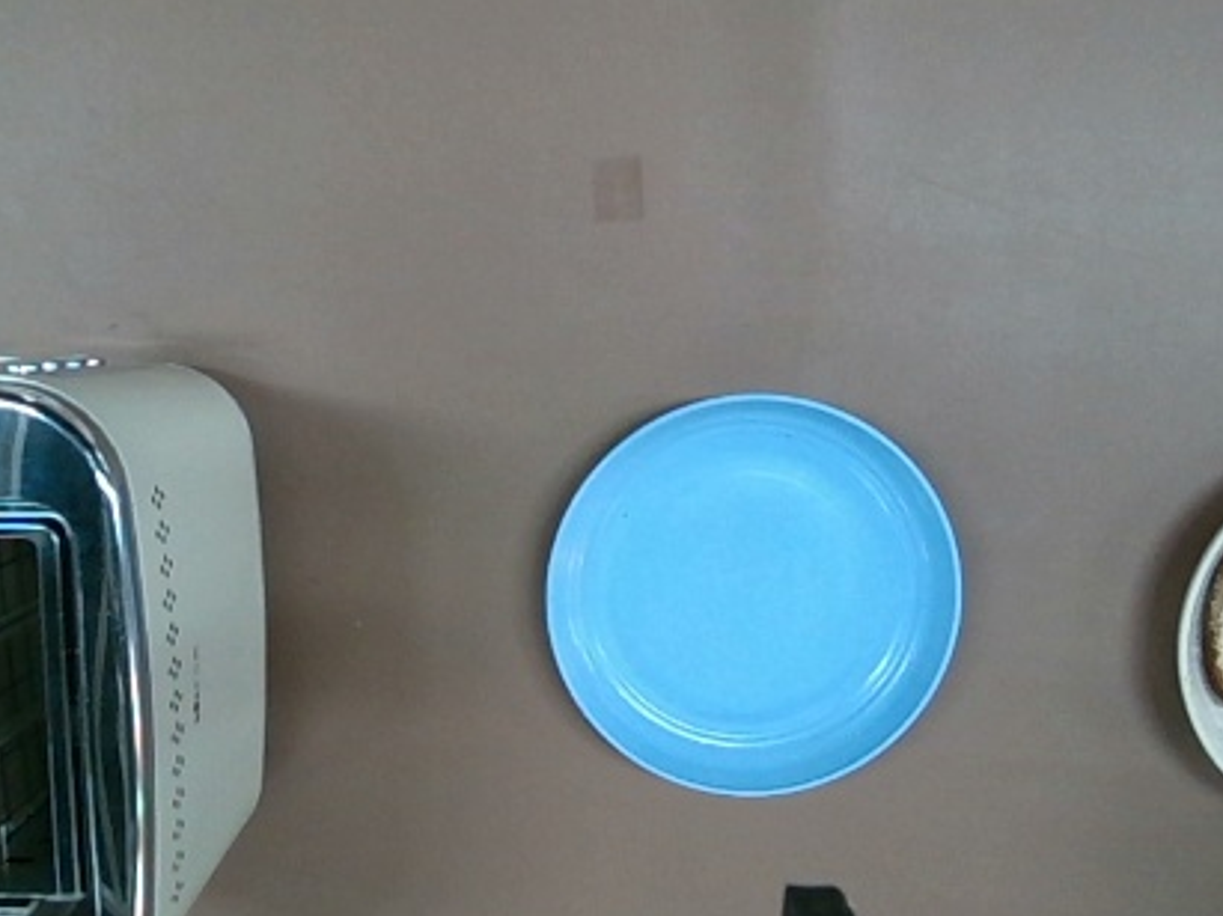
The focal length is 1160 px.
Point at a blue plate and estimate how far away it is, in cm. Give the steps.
Pixel: (754, 587)
Endpoints: (549, 594), (959, 594)
Apparent size = 959 - 549 = 410 px
Real size ~ 19.8 cm
Depth = focal length * real size / apparent size = 1160 * 19.8 / 410 = 56.0 cm
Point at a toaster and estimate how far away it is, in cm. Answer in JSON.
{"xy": [52, 513], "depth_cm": 39.8}
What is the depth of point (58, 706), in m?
0.410
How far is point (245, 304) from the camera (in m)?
0.566
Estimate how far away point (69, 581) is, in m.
0.402
